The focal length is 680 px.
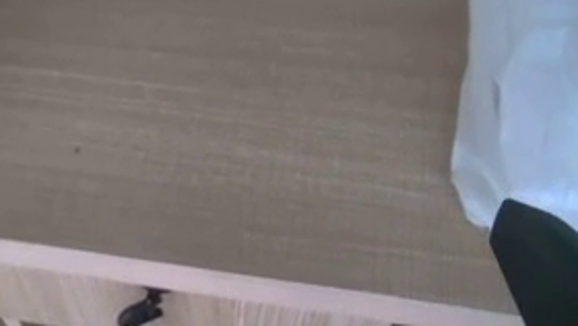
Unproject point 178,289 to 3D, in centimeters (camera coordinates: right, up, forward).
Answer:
(-6.1, -7.1, 36.6)

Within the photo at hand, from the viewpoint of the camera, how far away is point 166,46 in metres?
0.459

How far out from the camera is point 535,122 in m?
0.324

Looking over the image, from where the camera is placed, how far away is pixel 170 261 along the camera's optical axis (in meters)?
0.354

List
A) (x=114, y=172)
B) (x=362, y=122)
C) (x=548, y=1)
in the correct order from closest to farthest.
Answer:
(x=548, y=1)
(x=114, y=172)
(x=362, y=122)

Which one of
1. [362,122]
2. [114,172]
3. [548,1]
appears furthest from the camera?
[362,122]

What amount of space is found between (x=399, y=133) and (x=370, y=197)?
0.054 metres

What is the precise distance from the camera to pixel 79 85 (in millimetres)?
429

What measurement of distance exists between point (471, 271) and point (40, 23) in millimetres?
323

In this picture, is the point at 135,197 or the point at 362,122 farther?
the point at 362,122

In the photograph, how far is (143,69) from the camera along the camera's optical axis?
444 millimetres

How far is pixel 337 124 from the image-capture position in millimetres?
430

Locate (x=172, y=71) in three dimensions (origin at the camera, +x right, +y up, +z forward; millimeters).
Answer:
(-77, 59, 446)

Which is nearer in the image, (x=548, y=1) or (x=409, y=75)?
(x=548, y=1)

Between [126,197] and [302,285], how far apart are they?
0.366ft

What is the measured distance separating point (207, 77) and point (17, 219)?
0.511ft

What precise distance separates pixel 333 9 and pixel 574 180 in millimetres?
243

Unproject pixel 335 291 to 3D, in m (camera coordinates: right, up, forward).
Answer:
(0.024, -0.068, 0.357)

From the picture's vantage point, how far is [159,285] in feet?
1.204

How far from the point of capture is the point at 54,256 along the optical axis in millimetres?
358

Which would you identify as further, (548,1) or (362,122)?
(362,122)

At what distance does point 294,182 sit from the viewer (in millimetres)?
398

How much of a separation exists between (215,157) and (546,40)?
178 millimetres
